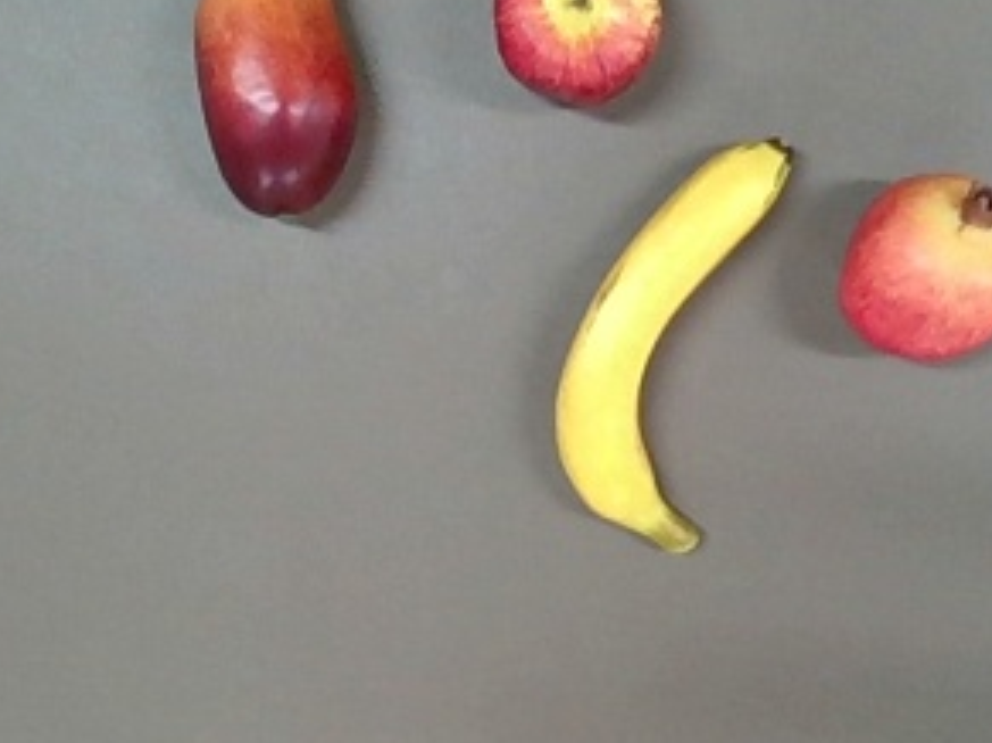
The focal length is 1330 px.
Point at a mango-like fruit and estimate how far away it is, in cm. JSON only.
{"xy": [277, 66], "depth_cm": 55.4}
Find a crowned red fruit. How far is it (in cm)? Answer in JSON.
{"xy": [939, 267], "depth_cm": 53.8}
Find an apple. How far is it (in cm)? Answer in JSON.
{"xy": [581, 11], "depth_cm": 53.4}
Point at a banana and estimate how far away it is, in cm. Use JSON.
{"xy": [618, 349], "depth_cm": 58.6}
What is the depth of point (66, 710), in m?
0.675
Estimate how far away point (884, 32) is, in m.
0.589
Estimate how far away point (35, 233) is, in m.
0.627
